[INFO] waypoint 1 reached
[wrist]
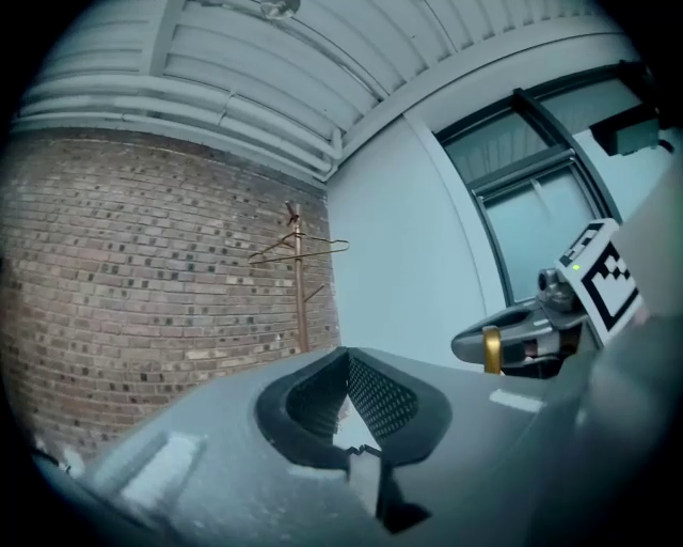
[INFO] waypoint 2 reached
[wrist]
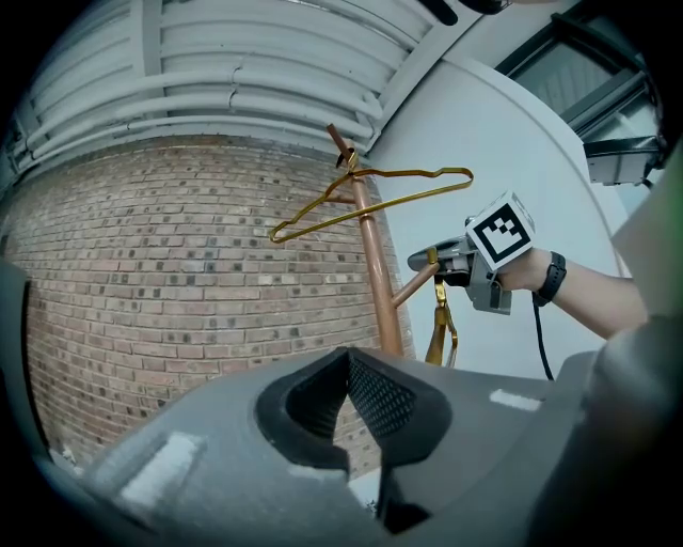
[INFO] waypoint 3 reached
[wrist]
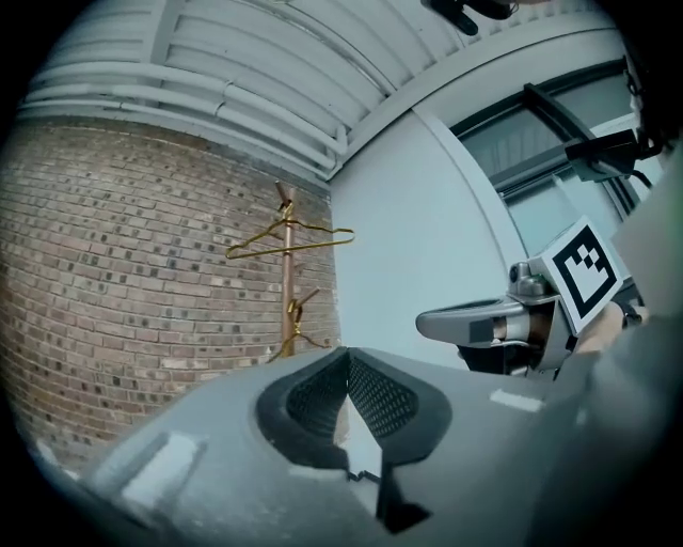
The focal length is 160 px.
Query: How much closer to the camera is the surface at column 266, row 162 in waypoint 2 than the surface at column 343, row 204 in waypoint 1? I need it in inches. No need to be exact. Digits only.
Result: 23
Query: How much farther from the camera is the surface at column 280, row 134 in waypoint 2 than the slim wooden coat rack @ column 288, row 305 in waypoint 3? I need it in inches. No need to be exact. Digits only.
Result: 21
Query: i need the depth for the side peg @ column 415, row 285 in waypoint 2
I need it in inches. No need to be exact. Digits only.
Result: 9
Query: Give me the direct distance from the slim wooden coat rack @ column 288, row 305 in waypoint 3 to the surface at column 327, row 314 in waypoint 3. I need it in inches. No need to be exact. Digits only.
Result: 29
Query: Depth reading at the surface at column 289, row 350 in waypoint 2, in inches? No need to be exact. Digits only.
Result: 24
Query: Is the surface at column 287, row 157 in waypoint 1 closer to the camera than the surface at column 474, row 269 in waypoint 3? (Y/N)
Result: N
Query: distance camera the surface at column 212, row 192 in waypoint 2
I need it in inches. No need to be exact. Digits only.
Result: 26
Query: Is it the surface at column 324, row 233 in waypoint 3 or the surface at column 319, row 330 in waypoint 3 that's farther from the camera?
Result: surface at column 324, row 233 in waypoint 3
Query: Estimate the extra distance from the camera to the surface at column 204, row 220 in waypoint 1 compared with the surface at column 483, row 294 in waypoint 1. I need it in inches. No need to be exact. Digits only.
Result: 7
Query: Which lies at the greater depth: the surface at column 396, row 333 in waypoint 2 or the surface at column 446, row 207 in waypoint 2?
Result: surface at column 446, row 207 in waypoint 2
